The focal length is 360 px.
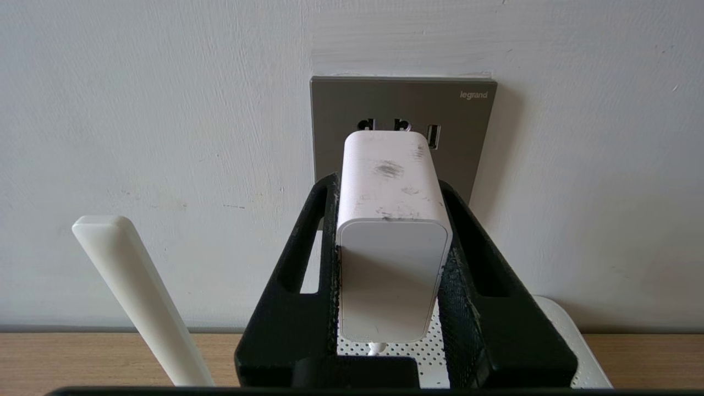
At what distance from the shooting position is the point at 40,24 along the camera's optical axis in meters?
0.149

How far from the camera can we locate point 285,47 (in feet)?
0.512

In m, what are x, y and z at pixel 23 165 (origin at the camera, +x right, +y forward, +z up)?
(-0.178, 0.192, 0.021)

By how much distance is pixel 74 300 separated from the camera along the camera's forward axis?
0.256m

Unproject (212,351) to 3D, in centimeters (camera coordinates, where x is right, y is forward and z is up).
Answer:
(-9.9, 25.3, -10.6)

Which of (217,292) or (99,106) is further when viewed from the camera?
(217,292)

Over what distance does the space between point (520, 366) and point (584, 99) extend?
0.157 meters

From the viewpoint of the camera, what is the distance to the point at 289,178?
19.6 centimetres

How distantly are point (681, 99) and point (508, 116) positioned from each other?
0.271 feet

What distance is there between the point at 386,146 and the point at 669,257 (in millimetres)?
230

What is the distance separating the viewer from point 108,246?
9.1 cm

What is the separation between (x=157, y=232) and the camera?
0.719 feet

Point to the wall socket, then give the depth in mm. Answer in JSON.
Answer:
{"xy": [461, 137], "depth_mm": 175}

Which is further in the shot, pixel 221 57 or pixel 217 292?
pixel 217 292

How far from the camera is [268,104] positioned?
172mm

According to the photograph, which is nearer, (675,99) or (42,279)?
(675,99)

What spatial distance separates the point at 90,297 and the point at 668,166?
0.376 metres

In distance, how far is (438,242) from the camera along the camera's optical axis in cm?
9.2

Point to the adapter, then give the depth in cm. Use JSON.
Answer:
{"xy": [391, 231], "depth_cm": 9.0}
